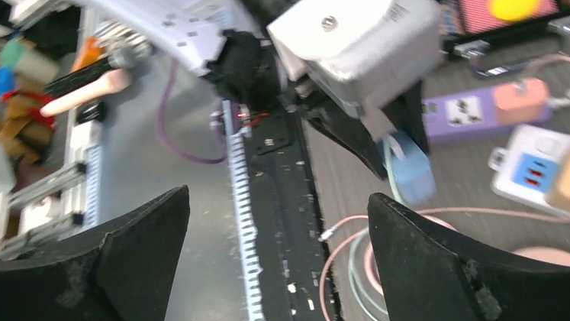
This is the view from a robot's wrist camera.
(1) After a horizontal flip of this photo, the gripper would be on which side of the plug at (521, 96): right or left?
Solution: right
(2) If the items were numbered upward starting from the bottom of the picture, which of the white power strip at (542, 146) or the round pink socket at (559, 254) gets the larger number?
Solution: the white power strip
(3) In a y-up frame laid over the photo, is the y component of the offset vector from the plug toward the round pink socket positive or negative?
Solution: negative
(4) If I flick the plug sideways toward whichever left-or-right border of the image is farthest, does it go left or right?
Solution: left
